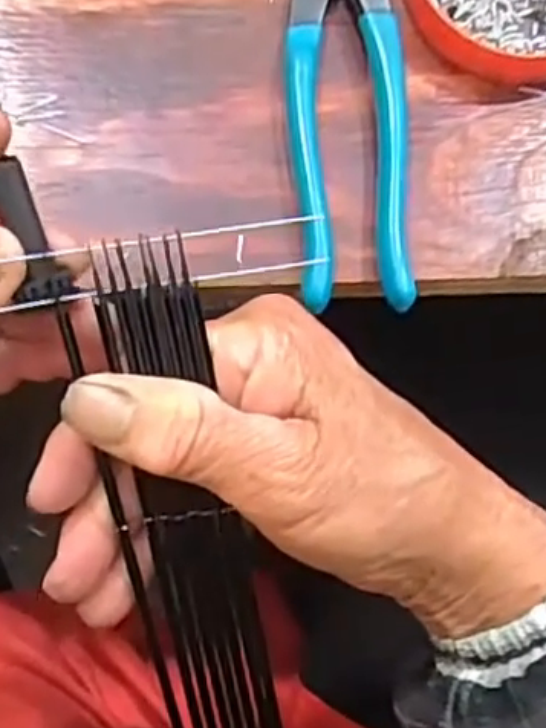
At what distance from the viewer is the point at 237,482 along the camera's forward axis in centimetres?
22.0

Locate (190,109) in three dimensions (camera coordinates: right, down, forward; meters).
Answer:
(-0.029, -0.088, 0.317)

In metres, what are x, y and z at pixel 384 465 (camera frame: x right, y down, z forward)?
(0.029, 0.026, 0.226)

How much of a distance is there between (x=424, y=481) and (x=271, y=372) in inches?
1.93

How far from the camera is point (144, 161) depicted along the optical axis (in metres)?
0.310

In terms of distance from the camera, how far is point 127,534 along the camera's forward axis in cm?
25.3

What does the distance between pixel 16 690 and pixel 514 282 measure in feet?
1.099

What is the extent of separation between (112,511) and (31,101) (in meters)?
0.150

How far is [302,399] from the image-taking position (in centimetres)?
23.0

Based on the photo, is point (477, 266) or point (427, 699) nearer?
point (427, 699)

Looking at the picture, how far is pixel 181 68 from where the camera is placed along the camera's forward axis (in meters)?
0.321

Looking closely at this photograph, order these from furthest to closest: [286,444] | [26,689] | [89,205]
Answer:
[26,689] > [89,205] > [286,444]

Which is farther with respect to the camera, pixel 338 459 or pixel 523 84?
pixel 523 84

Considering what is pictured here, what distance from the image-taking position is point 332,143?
1.035 feet

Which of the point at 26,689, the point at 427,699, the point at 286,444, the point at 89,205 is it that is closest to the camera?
the point at 286,444

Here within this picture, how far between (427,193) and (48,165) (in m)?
0.129

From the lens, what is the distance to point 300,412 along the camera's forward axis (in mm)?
231

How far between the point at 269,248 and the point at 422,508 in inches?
4.38

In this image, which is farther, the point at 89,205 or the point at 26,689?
the point at 26,689

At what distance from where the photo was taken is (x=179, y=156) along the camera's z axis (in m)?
0.312

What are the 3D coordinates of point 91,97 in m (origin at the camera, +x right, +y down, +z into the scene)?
(-0.063, -0.092, 0.315)

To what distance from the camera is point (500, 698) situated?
0.245 m
